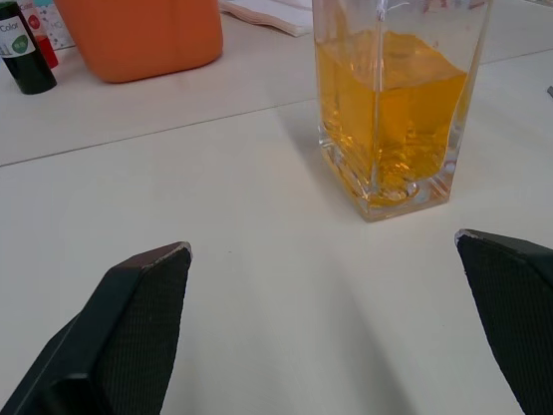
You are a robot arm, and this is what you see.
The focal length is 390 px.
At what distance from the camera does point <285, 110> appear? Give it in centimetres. approx. 33.5 centimetres
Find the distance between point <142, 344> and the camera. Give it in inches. approx. 2.8 inches
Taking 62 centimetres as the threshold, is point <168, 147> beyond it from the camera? no
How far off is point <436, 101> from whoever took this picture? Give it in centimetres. approx. 18.6 centimetres
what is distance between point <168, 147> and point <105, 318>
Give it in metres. approx. 0.261 metres
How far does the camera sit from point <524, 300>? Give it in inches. approx. 2.8 inches
